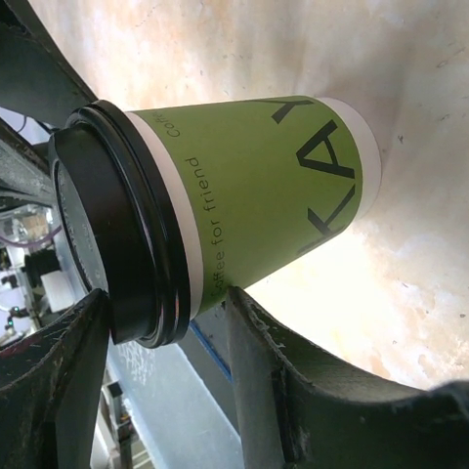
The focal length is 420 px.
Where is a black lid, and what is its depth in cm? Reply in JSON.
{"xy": [119, 222], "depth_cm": 11.8}
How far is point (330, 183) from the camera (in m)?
0.155
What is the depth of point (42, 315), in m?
3.285
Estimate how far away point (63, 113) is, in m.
0.212
